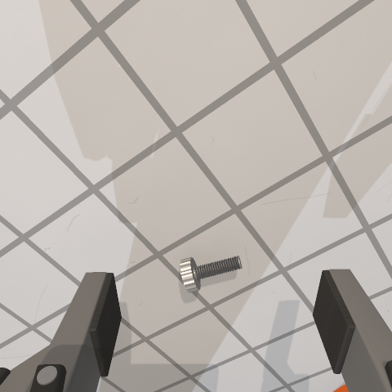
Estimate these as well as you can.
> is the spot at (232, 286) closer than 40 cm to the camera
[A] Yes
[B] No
[A]
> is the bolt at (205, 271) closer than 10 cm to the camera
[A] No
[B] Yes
[A]
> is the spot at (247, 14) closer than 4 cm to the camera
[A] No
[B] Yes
[A]
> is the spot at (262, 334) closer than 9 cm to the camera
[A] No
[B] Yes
[A]
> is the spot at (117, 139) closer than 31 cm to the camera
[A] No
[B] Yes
[B]
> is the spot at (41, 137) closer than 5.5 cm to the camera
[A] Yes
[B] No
[B]
